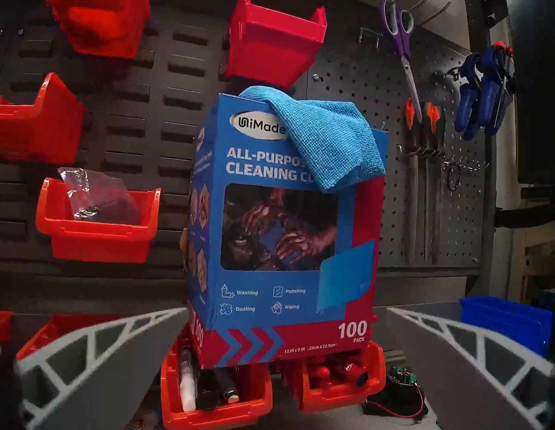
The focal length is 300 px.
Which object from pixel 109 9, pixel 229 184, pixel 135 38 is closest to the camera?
pixel 229 184

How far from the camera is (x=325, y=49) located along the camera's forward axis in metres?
0.510

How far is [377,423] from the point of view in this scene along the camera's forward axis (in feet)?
1.343

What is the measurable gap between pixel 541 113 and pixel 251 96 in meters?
0.465

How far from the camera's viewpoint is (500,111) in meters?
0.502

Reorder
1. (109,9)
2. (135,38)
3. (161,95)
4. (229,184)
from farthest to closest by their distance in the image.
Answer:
1. (161,95)
2. (135,38)
3. (109,9)
4. (229,184)

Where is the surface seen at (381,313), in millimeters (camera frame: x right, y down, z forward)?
(180, 170, 504)

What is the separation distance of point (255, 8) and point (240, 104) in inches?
6.37

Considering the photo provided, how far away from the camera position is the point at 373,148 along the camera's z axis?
289mm

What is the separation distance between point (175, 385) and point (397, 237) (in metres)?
0.450

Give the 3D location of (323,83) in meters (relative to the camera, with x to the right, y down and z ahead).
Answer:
(0.078, -0.225, 0.509)

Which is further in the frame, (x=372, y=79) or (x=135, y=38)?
(x=372, y=79)

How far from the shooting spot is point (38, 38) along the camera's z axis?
36.5 centimetres

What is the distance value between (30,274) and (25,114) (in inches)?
9.50

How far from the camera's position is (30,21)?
1.176 ft

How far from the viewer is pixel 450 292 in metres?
0.633

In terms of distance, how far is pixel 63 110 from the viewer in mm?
301

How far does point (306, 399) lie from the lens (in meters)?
0.292

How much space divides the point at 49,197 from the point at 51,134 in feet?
0.262

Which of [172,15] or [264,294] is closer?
[264,294]

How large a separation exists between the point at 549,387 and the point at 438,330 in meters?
0.036

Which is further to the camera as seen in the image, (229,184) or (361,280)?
(361,280)

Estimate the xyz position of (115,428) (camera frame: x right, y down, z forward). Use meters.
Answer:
(-0.043, 0.056, 0.070)
